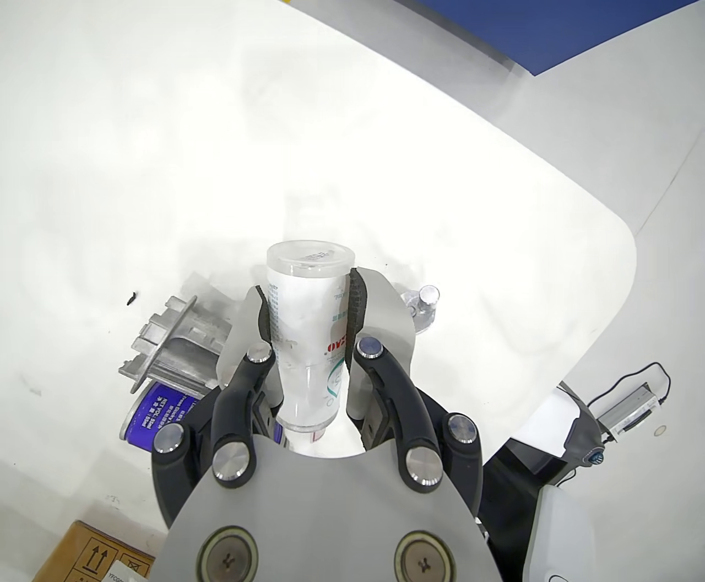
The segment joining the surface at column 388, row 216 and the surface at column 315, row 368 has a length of 3 in.
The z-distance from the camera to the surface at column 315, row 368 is 5 in.
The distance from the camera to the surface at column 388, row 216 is 6 in.
